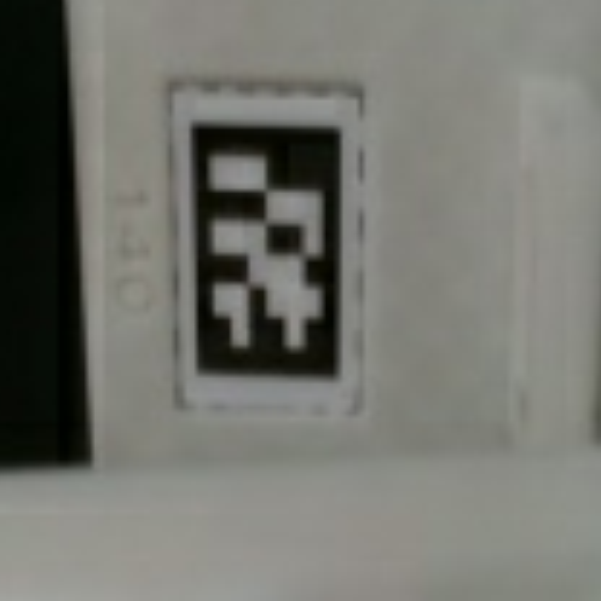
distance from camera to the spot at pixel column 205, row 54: 12.1 cm
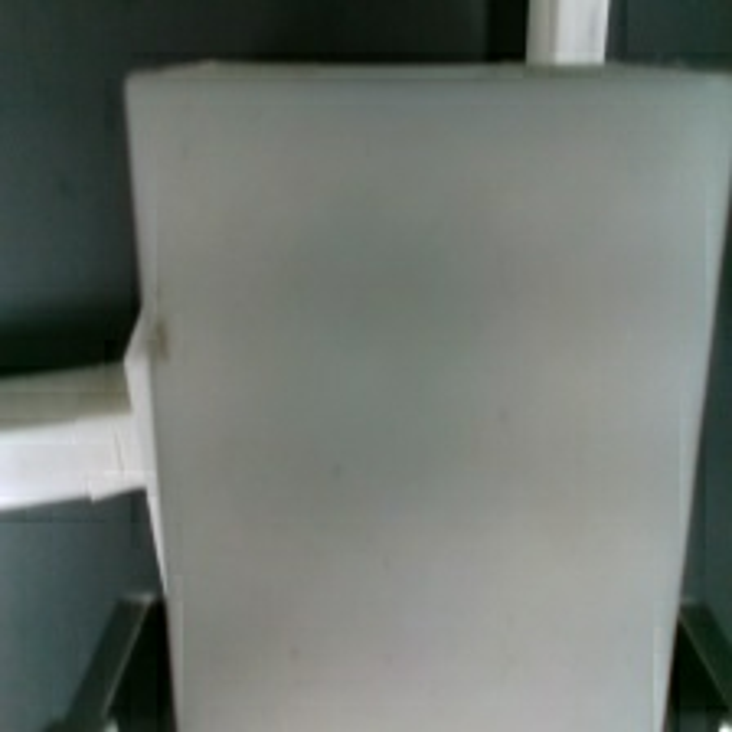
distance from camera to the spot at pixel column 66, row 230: 22.4 cm
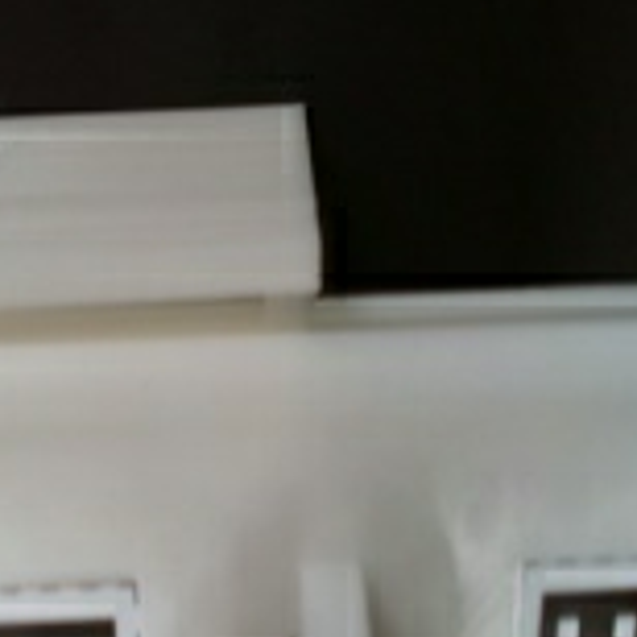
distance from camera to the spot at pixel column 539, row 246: 13.4 cm
